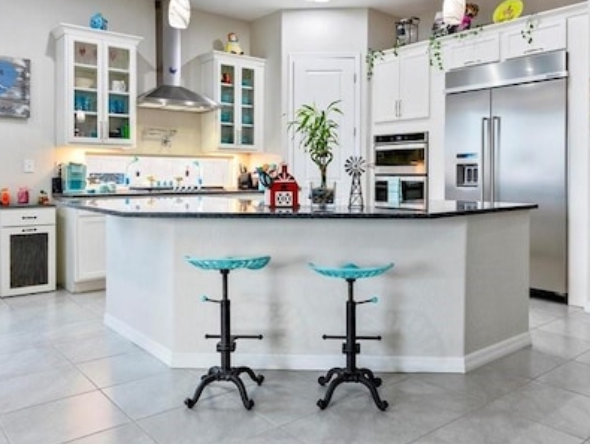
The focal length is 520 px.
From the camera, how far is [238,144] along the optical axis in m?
6.16

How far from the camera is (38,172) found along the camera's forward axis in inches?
202

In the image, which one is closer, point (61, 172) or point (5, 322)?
point (5, 322)

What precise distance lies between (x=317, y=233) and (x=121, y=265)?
4.97ft

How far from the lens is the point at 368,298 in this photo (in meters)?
2.92

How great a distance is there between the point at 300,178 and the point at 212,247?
328 cm

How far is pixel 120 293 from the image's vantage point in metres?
3.68

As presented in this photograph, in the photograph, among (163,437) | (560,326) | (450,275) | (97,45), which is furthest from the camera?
(97,45)

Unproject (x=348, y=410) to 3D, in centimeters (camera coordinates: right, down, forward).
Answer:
(25, 86, 244)

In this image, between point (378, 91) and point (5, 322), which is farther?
point (378, 91)

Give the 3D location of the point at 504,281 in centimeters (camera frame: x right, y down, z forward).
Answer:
(127, 36, 314)

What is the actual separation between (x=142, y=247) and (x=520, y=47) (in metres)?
3.62

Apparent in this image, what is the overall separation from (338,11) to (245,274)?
163 inches

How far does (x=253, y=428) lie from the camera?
2.28m

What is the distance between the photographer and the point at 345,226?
2.86 m

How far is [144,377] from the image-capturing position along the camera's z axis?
287 centimetres

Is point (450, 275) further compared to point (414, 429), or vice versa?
point (450, 275)

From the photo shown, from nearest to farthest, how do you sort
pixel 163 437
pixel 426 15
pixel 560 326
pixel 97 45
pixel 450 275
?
pixel 163 437, pixel 450 275, pixel 560 326, pixel 97 45, pixel 426 15

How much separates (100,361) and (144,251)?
2.21 ft

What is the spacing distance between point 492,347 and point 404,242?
2.82 ft

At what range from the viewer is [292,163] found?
20.2ft

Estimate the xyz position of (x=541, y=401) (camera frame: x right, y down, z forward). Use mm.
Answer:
(1176, 851, 2494)

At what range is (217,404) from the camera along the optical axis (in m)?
2.52
